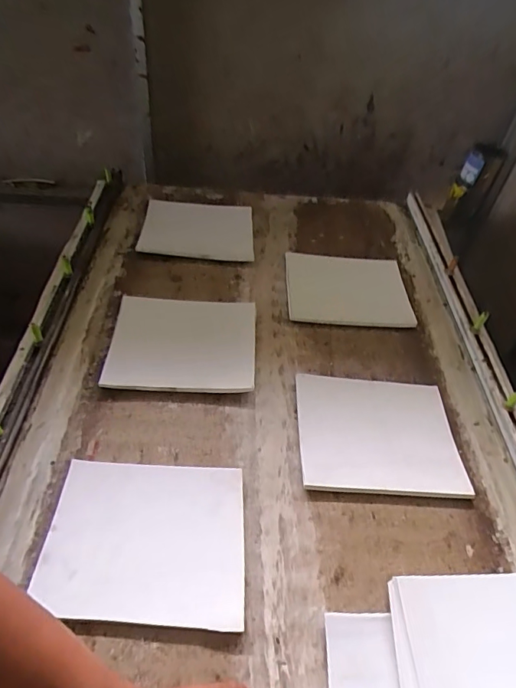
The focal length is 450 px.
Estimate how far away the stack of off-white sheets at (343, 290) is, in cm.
100.7
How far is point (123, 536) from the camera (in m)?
0.617
